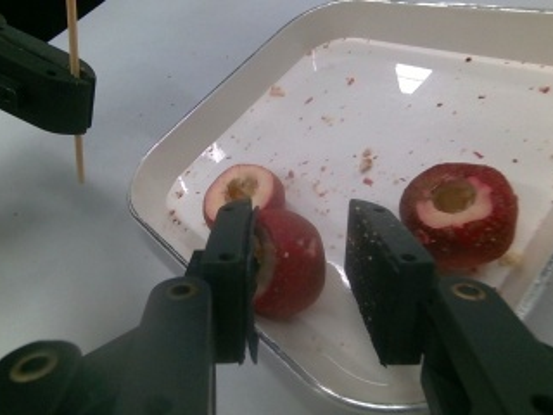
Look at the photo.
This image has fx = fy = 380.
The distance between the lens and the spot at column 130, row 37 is 319 millimeters.
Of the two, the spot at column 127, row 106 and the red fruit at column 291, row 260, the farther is the spot at column 127, row 106.
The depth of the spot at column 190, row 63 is 250 millimeters.
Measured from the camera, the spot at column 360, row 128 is 155 millimeters away.
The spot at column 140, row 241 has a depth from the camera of 166 millimeters.
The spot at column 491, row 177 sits 98 millimeters from the camera.
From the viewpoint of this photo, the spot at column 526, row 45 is 143 millimeters away.
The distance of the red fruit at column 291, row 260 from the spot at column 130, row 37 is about 303 millimeters.
